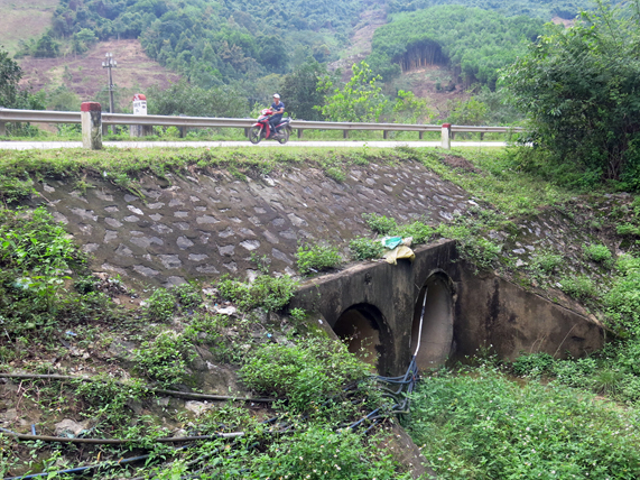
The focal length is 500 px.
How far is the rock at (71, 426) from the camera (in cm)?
352.1
